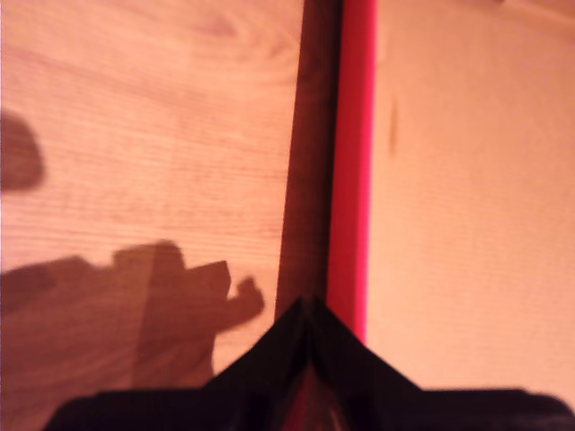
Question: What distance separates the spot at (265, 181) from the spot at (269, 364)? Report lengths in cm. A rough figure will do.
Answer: Approximately 14 cm.

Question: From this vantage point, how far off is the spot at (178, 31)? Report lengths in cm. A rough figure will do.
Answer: It's 20 cm away.

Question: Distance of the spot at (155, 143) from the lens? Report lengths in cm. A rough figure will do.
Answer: Approximately 19 cm.

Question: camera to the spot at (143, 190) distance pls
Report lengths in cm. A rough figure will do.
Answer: It's roughly 18 cm from the lens.

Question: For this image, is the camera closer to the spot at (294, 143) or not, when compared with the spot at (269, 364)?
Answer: No

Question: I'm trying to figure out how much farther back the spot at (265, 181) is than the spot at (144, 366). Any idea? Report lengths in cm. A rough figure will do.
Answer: It's 6 cm deeper.

